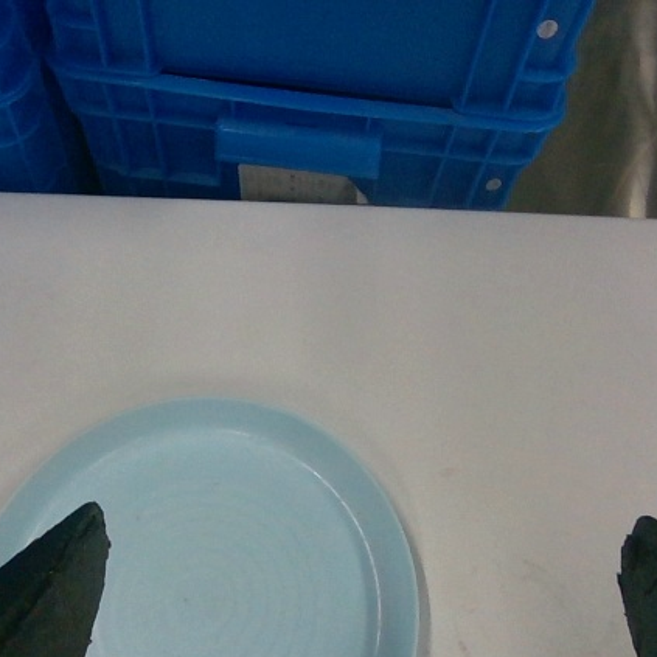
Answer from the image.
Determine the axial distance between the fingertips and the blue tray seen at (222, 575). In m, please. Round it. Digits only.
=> 0.12
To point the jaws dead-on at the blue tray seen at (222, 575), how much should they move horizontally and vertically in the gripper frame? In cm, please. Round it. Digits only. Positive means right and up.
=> [-5, -14]
